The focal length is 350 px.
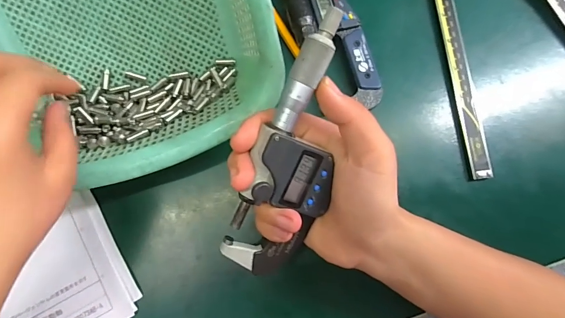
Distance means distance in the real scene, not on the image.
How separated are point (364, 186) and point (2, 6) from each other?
29.7 centimetres

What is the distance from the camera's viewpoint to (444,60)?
305 mm

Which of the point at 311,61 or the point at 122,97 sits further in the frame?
the point at 122,97

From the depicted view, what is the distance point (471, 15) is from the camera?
0.312 meters

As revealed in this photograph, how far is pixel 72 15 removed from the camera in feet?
0.882

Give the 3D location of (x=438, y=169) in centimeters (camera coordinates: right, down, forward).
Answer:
(13.1, 0.8, 29.6)

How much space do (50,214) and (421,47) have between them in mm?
309

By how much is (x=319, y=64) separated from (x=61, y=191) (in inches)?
6.49

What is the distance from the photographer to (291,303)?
281 millimetres

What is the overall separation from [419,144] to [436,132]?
1.8cm

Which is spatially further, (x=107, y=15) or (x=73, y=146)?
(x=107, y=15)

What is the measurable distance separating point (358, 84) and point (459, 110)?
0.089m

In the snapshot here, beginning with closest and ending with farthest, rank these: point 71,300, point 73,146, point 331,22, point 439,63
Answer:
point 331,22
point 73,146
point 71,300
point 439,63

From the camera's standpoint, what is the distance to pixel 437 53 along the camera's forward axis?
1.005 ft

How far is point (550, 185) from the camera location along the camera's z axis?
11.72 inches

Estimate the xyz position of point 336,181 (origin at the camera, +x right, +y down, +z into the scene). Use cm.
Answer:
(3.2, 1.3, 20.7)

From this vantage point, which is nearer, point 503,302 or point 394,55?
point 503,302

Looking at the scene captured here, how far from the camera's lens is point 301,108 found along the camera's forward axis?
0.196m

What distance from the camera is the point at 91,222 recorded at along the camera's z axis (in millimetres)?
278

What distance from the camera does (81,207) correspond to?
0.916 feet

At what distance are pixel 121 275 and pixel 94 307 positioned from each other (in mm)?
31

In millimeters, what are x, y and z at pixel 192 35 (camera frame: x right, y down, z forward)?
(-75, -102, 280)

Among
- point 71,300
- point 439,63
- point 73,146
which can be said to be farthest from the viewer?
point 439,63
